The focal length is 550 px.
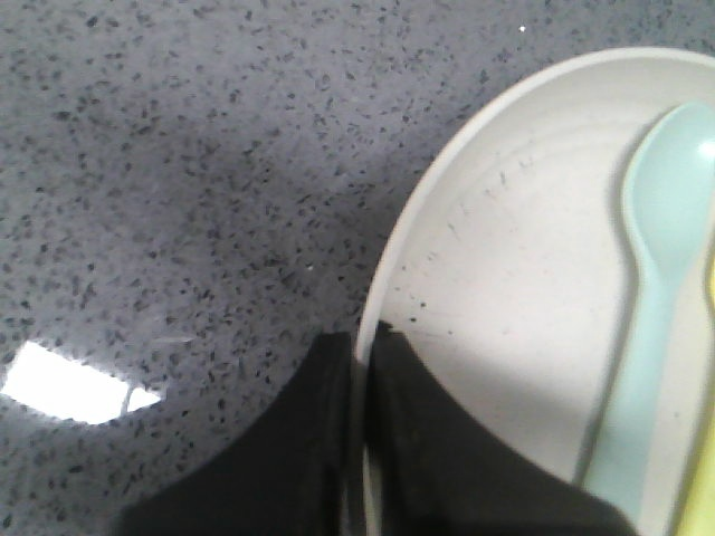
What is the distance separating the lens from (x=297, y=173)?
6.22 inches

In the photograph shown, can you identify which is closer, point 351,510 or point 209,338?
point 351,510

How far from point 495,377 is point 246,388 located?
7.1cm

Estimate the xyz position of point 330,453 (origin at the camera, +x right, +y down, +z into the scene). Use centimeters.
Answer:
(-0.4, 3.0, 7.9)

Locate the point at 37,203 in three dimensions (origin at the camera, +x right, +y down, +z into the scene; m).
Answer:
(-0.083, -0.010, 0.143)

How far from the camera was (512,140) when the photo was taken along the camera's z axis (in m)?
0.159

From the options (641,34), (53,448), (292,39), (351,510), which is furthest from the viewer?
(641,34)

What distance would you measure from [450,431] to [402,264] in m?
0.071

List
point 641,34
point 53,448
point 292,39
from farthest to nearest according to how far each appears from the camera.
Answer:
point 641,34, point 292,39, point 53,448

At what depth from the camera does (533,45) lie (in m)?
0.179

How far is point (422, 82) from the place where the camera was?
6.68 inches

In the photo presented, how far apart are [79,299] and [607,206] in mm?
156

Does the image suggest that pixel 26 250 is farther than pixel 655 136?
No

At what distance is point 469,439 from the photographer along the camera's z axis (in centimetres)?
7.7

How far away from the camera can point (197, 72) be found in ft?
0.513

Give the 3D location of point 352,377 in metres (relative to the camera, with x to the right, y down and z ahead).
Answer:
(-0.001, 0.029, 0.116)

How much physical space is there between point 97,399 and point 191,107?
8.1cm

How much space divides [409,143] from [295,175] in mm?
36

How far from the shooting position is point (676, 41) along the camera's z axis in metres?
0.190

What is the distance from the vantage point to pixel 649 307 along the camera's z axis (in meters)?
0.175

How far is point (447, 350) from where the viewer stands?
153 millimetres

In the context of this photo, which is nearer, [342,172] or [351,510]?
[351,510]

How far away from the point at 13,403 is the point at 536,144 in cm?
15.7
